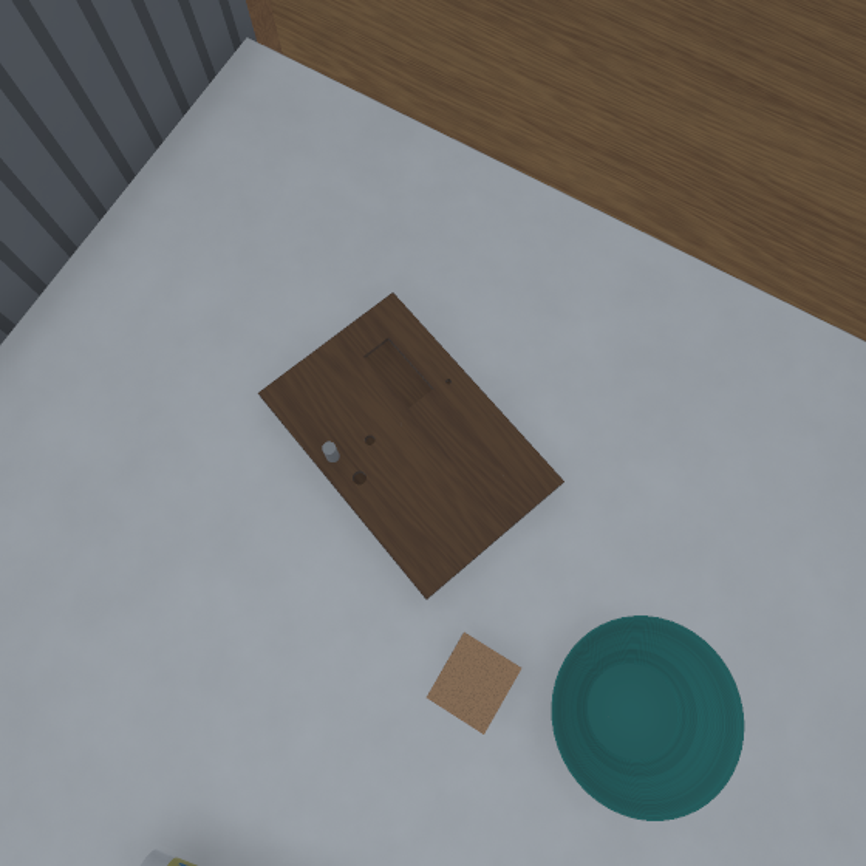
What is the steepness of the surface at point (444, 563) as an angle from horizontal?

0 degrees.

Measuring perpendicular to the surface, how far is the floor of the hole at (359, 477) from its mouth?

0.8 centimetres.

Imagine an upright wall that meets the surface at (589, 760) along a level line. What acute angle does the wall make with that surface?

39 degrees.

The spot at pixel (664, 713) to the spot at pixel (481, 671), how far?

13.8 centimetres.

